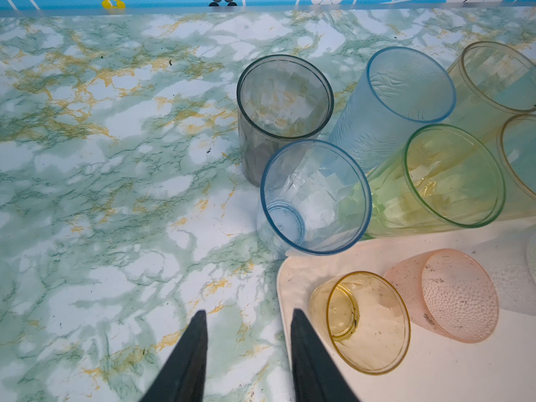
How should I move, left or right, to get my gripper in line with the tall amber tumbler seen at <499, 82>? right
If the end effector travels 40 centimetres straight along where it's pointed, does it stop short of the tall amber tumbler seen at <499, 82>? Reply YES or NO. NO
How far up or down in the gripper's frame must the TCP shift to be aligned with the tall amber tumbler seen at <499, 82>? up by 5.8 centimetres
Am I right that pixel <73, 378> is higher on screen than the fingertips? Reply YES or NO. NO
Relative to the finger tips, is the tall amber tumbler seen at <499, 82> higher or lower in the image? higher
